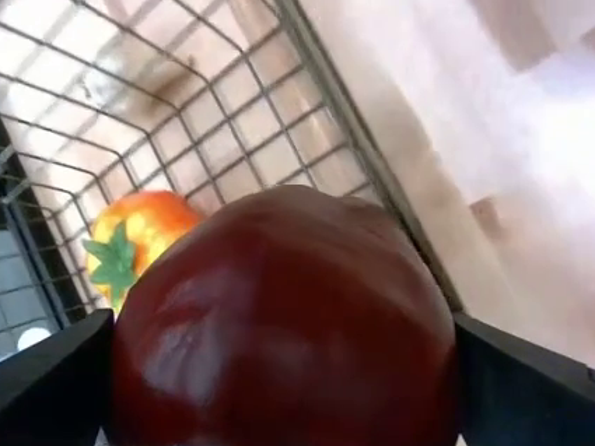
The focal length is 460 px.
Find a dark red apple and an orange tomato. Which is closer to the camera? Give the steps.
Dark red apple: at (280, 337), depth ≈ 7.3 cm
Orange tomato: at (140, 232), depth ≈ 24.5 cm
Depths: 7.3 < 24.5
Closer to the camera: dark red apple
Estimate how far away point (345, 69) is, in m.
0.240
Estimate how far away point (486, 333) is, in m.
0.090
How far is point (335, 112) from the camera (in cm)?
24.5
